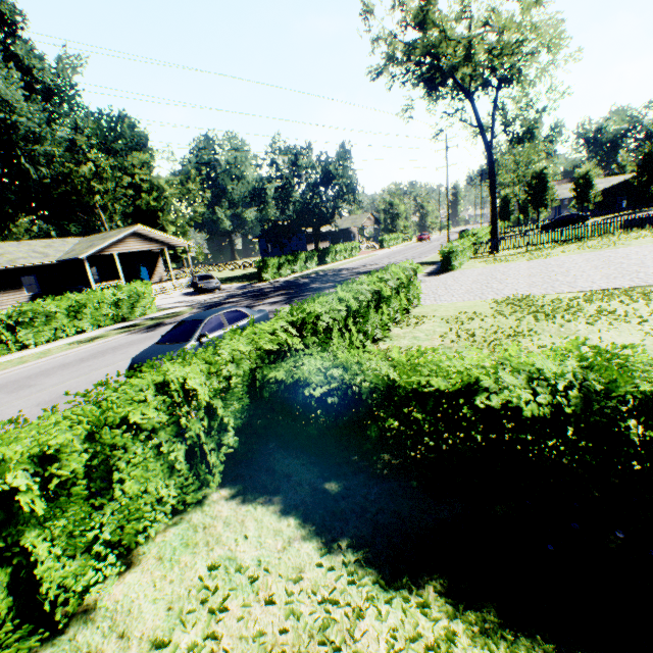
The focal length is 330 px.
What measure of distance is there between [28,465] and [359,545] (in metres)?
3.55

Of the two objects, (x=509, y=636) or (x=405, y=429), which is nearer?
(x=509, y=636)

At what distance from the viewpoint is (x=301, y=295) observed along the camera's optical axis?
21.6 meters

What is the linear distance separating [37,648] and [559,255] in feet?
85.2

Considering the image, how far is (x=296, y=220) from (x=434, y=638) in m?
40.4

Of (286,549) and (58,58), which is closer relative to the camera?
(286,549)

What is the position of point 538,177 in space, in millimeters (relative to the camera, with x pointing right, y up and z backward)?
(29261, 20659, -45125)

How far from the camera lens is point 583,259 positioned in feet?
56.1

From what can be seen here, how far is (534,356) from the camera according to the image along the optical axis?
173 inches

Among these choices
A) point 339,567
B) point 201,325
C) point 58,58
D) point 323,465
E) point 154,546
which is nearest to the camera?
point 339,567

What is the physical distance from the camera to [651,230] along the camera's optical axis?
21.2 meters

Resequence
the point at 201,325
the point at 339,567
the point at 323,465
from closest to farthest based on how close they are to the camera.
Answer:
the point at 339,567 < the point at 323,465 < the point at 201,325

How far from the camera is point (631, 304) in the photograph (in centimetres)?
902

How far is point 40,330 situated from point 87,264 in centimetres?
1311

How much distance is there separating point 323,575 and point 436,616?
1.19m

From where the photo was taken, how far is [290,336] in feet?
21.7

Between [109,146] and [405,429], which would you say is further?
[109,146]

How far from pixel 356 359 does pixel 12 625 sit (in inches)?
184

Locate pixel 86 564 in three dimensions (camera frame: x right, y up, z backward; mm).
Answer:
(-2515, -2494, -3418)

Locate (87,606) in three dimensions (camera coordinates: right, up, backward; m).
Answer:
(-2.64, -3.09, -3.60)

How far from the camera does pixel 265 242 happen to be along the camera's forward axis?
5781 cm

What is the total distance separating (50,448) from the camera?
323cm

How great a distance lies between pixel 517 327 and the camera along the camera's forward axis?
8828 mm
